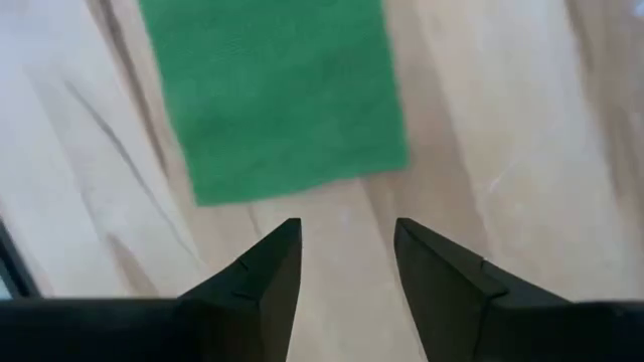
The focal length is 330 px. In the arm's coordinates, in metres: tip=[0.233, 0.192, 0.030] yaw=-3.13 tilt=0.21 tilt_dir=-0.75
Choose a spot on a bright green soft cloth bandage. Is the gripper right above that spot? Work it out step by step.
Bright green soft cloth bandage: pixel (276, 64)
Where the gripper would land: (356, 203)
Gap right in the image ≈ -0.035 m
Gap up in the image ≈ 0.059 m
Image right, in the arm's axes = (cos(yaw), sin(yaw)) = (cos(-3.13), sin(-3.13)) = (-1.000, -0.012)
Image up, in the arm's axes = (-sin(yaw), cos(yaw)) = (0.012, -1.000)
Move = gap right * image right + gap up * image up = -0.035 * (-1.000, -0.012) + 0.059 * (0.012, -1.000) = (0.036, -0.059) m
New position = tip + move = (0.233, 0.192) + (0.036, -0.059) = (0.269, 0.133) m
Length of the move = sqrt(0.036^2 + (-0.059)^2) = 0.069 m
Lined up (within 0.02 m)? 0.069 >= 0.02, so no
